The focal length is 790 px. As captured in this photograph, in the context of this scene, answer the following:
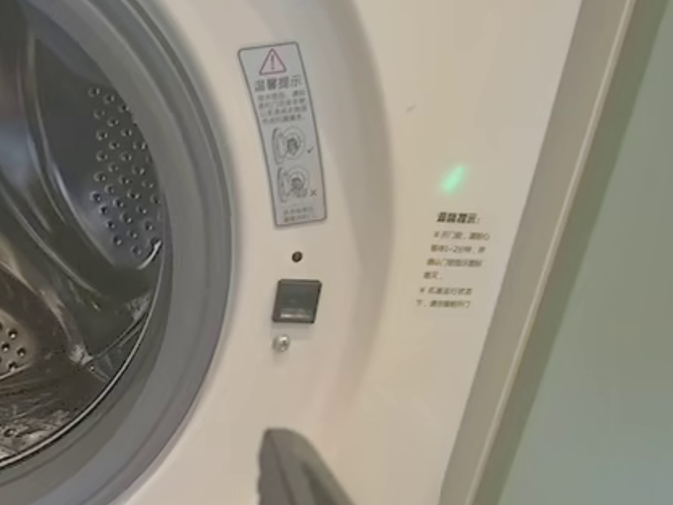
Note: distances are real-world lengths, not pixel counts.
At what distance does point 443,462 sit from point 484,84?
0.635 ft

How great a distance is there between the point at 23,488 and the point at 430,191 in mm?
254

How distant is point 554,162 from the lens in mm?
421

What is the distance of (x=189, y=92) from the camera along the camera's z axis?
0.347 meters

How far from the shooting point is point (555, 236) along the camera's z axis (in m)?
0.434

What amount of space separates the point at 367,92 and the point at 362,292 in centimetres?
9.5

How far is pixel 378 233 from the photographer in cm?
38.7

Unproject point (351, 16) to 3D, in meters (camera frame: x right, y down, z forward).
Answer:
(0.004, -0.094, 0.347)

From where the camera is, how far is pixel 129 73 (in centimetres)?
33.2

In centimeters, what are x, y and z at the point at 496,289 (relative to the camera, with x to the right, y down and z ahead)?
(7.4, 1.9, 41.6)

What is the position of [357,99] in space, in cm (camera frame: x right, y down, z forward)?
(0.7, -6.4, 36.4)

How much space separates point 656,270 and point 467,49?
0.550 ft

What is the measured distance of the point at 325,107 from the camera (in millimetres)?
369

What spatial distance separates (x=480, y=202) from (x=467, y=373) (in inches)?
3.49

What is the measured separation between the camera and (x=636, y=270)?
45.1 centimetres

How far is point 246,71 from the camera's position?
35.2cm

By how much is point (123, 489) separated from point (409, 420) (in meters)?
0.153

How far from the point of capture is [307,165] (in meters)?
0.376
